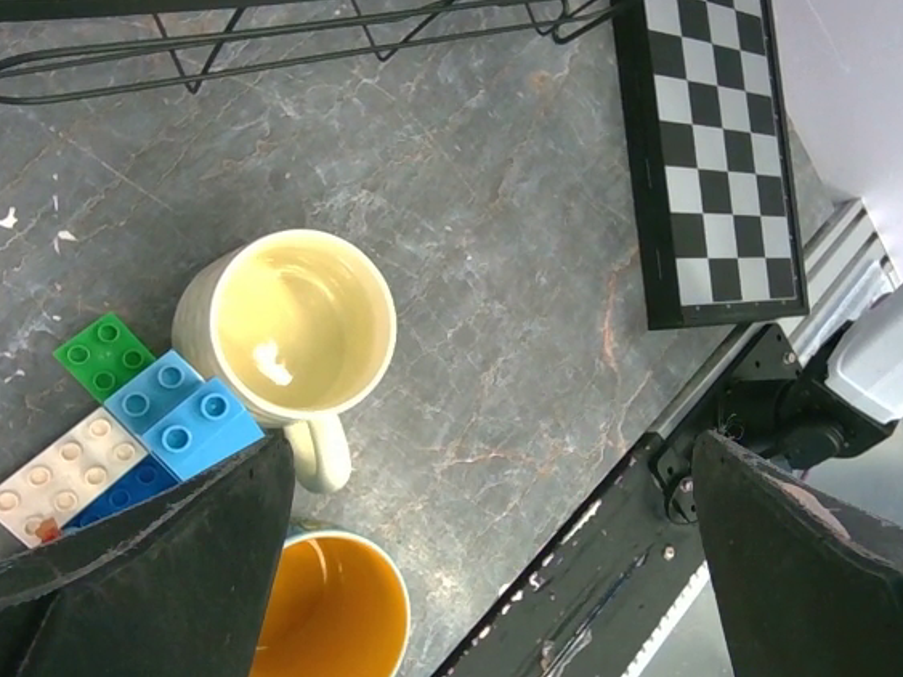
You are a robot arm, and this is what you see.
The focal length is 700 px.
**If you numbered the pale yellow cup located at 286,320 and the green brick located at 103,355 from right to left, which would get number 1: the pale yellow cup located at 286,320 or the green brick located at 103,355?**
the pale yellow cup

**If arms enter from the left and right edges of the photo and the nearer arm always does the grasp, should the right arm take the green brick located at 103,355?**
no

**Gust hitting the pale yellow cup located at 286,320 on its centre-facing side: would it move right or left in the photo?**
left

